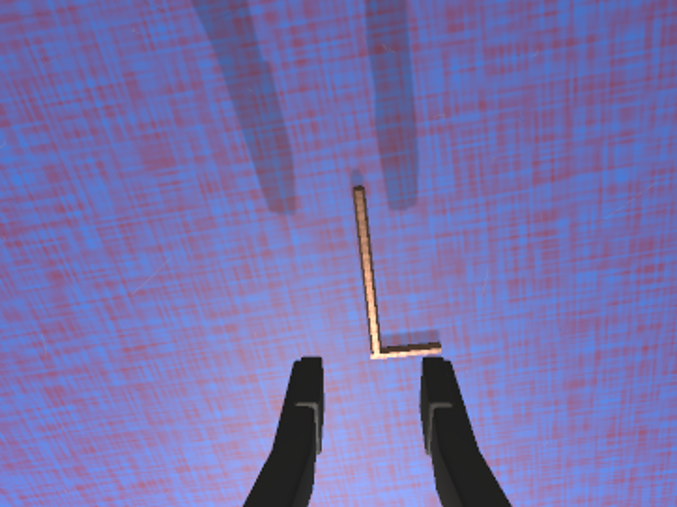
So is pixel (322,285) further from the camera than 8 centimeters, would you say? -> yep
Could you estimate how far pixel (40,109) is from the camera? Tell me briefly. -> 15 centimeters.
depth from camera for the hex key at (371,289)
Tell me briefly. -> The depth is 18 centimeters.
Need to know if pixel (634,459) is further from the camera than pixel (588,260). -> yep
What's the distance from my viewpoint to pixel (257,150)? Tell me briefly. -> I'd say 15 centimeters.
